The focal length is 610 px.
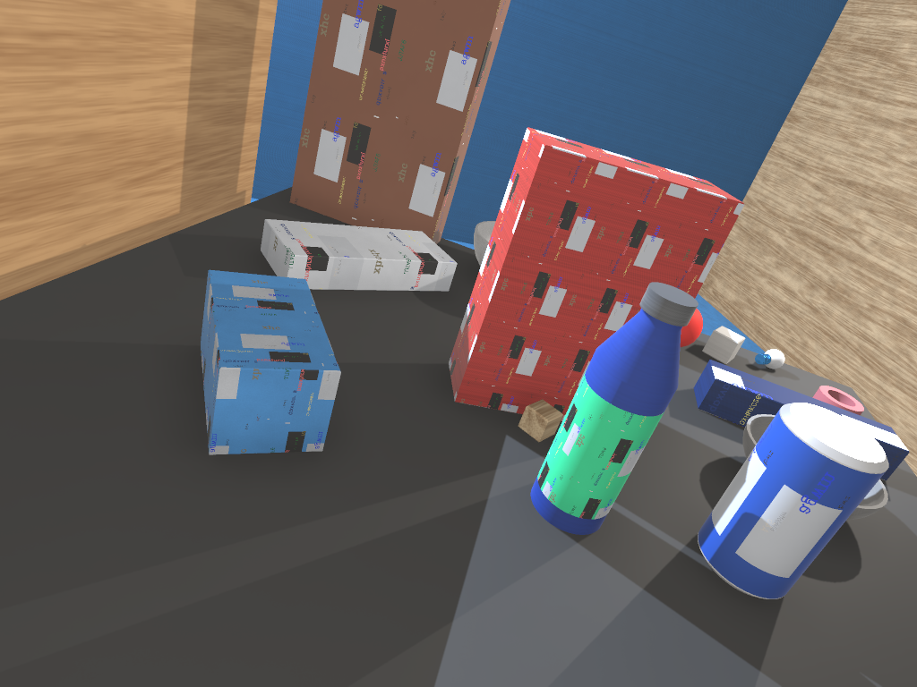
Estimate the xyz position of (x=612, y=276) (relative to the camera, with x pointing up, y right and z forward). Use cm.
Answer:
(5.1, 11.7, 46.4)

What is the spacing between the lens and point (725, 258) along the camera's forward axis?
4119mm

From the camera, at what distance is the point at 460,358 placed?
51.8 centimetres

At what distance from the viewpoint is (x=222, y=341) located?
371mm

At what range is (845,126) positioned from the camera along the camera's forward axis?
11.096ft

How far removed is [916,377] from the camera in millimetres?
2823

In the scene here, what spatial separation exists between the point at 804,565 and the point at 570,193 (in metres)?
0.289

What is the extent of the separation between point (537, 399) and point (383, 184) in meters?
0.384

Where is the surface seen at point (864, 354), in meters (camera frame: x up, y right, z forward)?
(-0.056, 2.047, 3.081)

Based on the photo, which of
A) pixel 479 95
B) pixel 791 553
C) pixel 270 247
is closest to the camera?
pixel 791 553

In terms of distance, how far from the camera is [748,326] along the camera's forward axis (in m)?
3.842

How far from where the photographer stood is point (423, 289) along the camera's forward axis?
68.1cm

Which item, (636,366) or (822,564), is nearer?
(636,366)

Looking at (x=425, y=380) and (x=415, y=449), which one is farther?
(x=425, y=380)

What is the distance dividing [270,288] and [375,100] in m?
0.374

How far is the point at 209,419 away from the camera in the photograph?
38.2 centimetres

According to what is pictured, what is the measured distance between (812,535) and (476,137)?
132.73 inches
